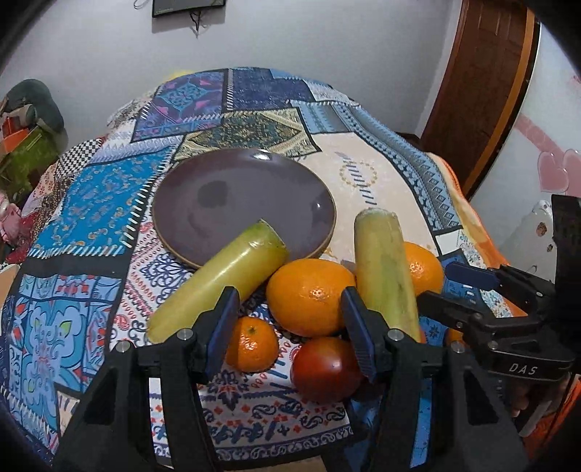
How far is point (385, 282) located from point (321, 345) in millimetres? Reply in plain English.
It's about 52 mm.
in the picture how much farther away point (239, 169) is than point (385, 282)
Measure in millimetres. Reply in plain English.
It's 162 mm deeper.
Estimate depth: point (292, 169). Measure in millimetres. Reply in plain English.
It's about 280 mm away.
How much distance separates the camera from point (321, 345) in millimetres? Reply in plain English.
119 mm from the camera.
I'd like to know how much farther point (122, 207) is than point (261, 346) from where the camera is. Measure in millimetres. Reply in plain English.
Estimated 87 mm.
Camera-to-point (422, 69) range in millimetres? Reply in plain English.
1298 mm from the camera.
